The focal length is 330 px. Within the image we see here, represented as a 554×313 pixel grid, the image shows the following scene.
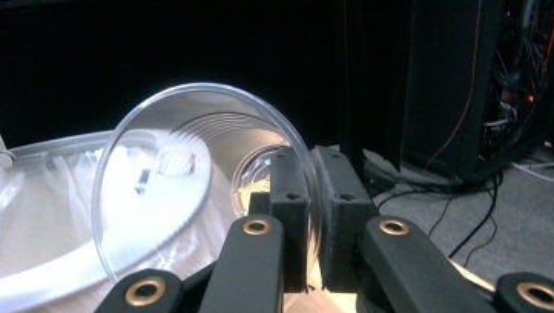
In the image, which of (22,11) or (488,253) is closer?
(22,11)

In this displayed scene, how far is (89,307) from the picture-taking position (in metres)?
0.137

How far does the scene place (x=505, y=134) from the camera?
5.273ft

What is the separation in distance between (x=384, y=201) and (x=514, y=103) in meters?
0.783

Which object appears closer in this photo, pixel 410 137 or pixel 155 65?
pixel 155 65

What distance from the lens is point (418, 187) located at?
158.0 centimetres

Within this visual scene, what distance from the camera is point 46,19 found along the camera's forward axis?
37.76 inches

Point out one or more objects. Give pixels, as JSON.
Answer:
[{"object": "clear plastic cup", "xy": [178, 168]}]

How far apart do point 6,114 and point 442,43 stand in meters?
1.485

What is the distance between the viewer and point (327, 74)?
151.2cm

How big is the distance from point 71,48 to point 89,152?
92.3 cm

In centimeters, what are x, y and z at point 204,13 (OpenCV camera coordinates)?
(-25.3, -50.3, 116.7)

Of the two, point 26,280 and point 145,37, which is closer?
point 26,280

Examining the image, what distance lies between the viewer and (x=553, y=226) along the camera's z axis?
129.5 centimetres

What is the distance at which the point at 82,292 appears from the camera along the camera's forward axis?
0.438ft

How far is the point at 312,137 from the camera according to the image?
164.5 centimetres

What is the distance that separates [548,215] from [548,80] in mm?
659

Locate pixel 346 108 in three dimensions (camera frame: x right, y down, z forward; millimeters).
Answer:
(310, -217, 1507)
